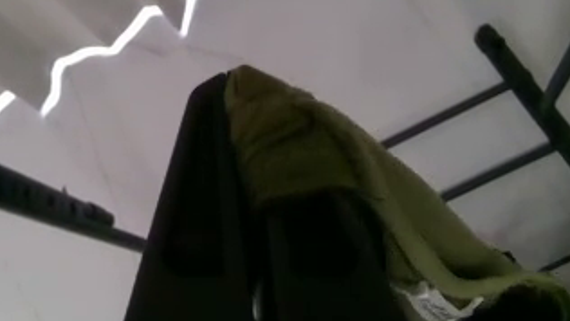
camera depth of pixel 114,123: 137.5 cm
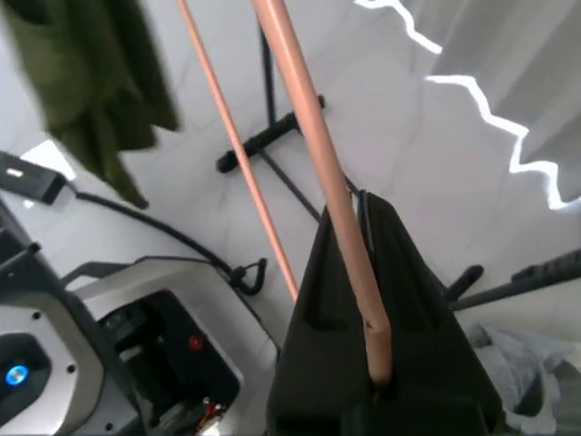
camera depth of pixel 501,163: 125.5 cm
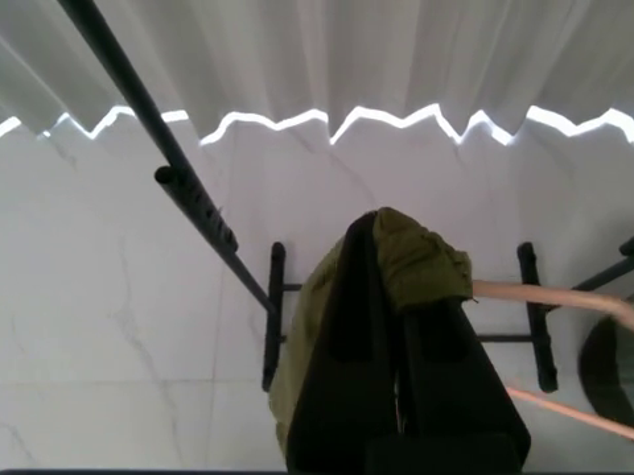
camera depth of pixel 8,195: 137.7 cm
